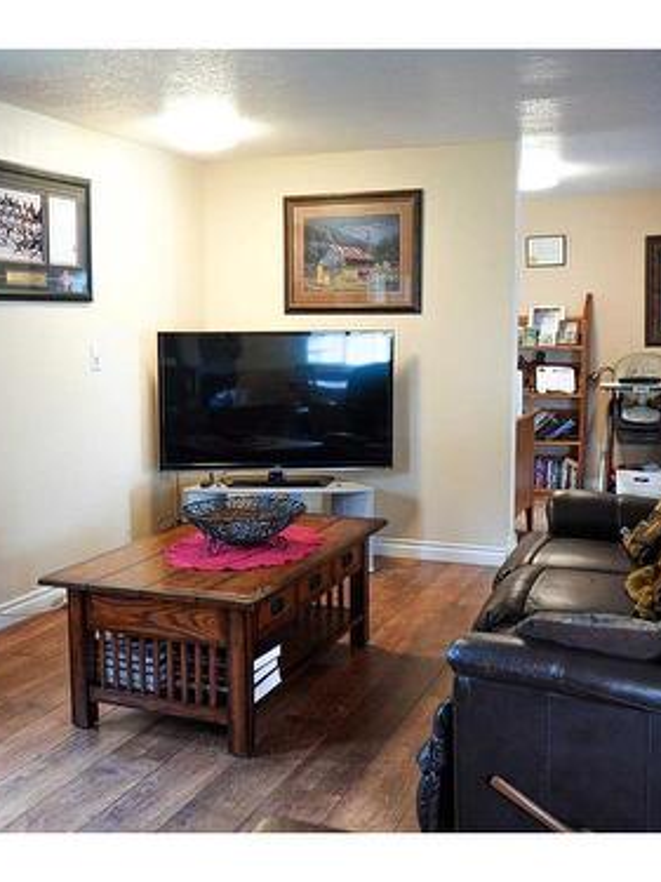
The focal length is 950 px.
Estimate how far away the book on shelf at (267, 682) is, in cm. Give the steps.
Edges: (261, 659), (261, 701)
Physical size ~ 12.8 cm
Apparent size = 701 - 659 = 42 px
Distance from the camera = focal length * physical size / apparent size = 950 * 12.8 / 42 = 289.5 cm
